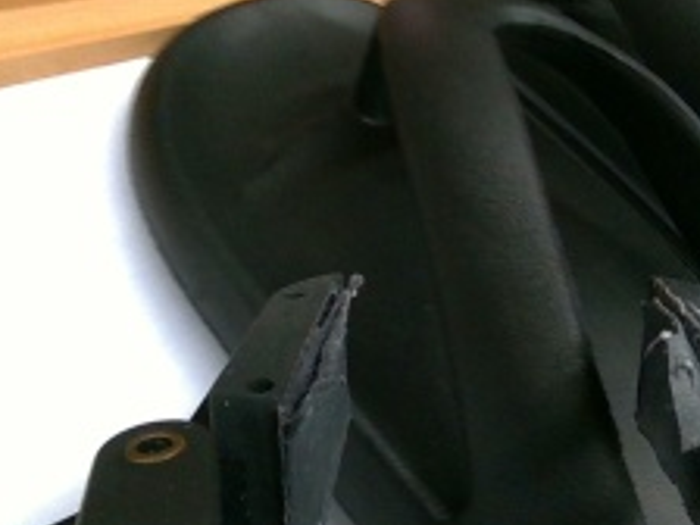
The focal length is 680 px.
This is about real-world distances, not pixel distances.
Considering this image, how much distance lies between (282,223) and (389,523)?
86 mm

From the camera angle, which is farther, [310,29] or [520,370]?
[310,29]

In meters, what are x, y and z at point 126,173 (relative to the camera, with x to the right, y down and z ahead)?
(-0.058, -0.023, 0.190)

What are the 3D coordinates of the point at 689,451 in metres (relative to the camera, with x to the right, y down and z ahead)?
(0.041, 0.023, 0.077)

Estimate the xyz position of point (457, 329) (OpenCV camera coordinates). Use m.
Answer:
(0.016, 0.010, 0.098)

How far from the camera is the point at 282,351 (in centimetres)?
8.1

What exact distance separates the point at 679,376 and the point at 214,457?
0.196 feet

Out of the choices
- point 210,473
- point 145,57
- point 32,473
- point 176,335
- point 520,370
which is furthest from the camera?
point 145,57

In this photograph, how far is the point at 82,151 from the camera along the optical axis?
191 mm

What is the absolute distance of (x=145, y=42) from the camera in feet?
0.712

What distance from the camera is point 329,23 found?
0.756 feet

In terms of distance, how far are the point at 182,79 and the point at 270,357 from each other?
13.8 cm

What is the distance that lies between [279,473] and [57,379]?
9.5 centimetres

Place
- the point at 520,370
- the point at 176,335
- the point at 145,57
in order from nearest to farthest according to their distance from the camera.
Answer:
the point at 520,370 < the point at 176,335 < the point at 145,57

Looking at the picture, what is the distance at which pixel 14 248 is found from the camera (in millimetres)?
169

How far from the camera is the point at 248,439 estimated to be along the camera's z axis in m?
0.072

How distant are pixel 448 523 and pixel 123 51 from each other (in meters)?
0.173

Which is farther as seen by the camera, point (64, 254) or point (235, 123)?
point (235, 123)

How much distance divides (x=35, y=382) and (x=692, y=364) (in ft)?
0.420

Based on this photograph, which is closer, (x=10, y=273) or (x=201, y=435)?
(x=201, y=435)

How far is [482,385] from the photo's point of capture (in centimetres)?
9.3

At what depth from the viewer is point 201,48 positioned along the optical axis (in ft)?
0.679

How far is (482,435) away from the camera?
0.303 ft
